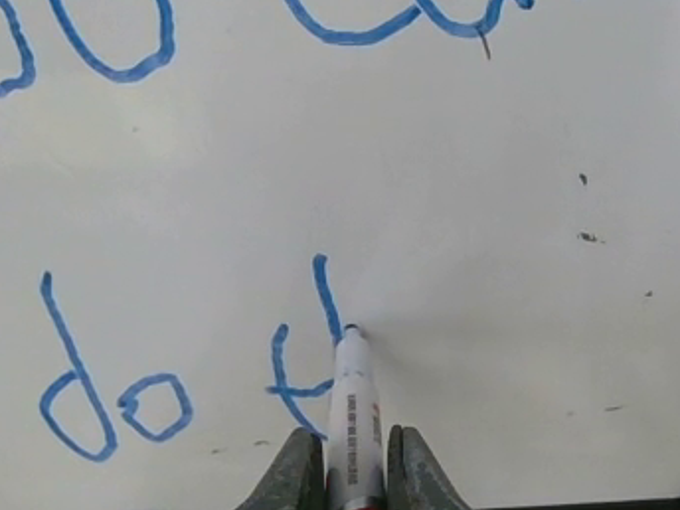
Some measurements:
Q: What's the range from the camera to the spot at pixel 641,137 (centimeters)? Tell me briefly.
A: The spot at pixel 641,137 sits 17.7 centimeters from the camera.
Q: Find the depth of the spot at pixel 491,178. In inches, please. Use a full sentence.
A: The camera is separated from the spot at pixel 491,178 by 7.4 inches.
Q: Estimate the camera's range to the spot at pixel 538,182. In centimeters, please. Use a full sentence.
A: The spot at pixel 538,182 has a depth from the camera of 18.5 centimeters.
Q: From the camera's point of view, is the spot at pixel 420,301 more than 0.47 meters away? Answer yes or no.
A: no
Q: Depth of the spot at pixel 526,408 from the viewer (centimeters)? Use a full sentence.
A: The spot at pixel 526,408 lies at roughly 21.0 centimeters from the camera.
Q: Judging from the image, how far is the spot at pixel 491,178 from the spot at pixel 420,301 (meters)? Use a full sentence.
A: Measured point to point, the spot at pixel 491,178 and the spot at pixel 420,301 are 0.035 meters apart.
